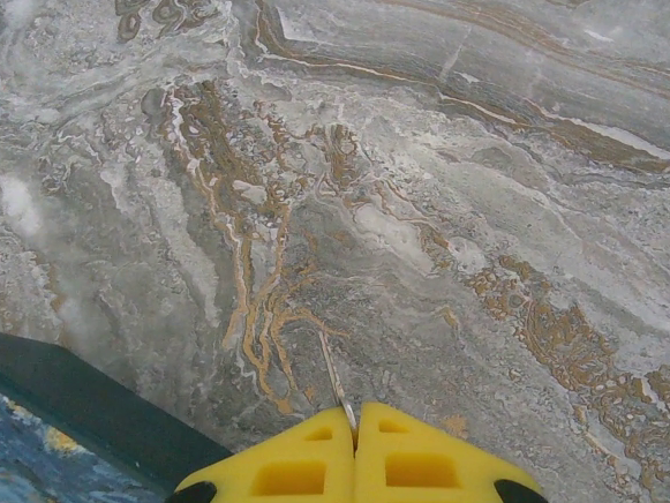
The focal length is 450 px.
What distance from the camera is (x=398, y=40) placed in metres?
0.218

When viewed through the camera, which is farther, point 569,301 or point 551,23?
point 551,23

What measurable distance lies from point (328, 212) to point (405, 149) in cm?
4.5

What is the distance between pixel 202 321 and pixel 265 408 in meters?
0.041

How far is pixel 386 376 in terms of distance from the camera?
16.5cm

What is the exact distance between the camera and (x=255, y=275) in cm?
17.9

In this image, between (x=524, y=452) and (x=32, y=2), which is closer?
(x=524, y=452)

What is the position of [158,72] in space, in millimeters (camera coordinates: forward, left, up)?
(215, 83, 85)

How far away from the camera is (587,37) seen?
0.215 meters

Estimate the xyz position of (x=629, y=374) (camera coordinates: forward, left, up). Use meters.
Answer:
(0.162, -0.110, -0.046)

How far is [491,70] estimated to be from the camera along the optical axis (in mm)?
210

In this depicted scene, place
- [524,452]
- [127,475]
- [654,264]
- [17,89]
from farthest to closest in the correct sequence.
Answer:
[17,89] → [654,264] → [524,452] → [127,475]

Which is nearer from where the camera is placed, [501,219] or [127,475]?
[127,475]

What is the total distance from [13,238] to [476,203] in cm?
19.2

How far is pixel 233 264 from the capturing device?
181mm

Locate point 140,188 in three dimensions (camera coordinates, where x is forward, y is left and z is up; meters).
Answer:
(0.194, 0.083, 0.027)

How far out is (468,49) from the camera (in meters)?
0.215

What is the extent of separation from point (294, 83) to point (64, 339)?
145 millimetres

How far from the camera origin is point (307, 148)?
199mm

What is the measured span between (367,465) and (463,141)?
0.162m

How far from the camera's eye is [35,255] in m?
0.185

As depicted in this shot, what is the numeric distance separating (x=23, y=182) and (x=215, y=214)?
0.280ft

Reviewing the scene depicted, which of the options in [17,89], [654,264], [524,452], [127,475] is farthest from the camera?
[17,89]
